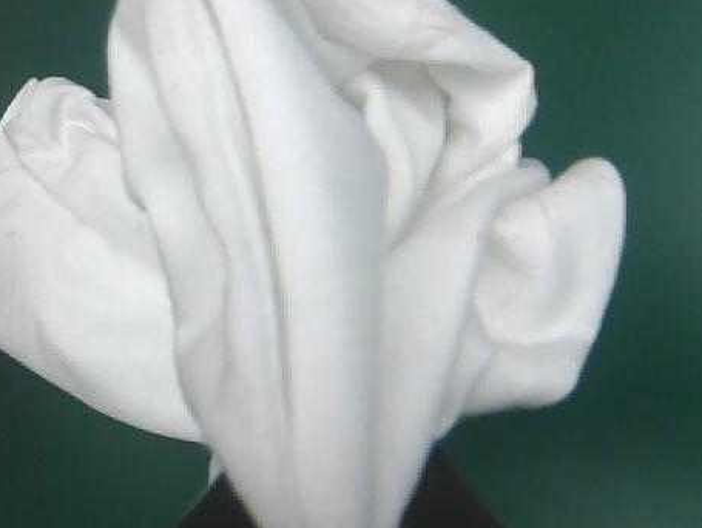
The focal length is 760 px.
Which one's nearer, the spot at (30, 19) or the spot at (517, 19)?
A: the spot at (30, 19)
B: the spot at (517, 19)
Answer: B
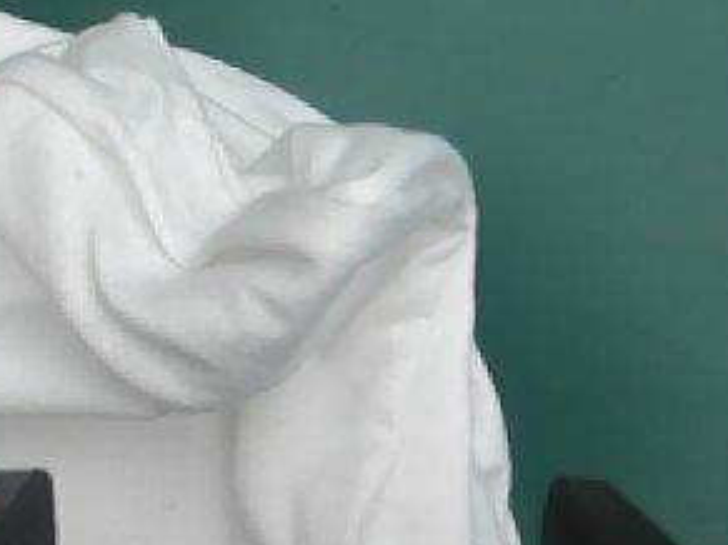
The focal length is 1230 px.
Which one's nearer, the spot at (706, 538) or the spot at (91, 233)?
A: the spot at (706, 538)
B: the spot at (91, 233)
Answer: B
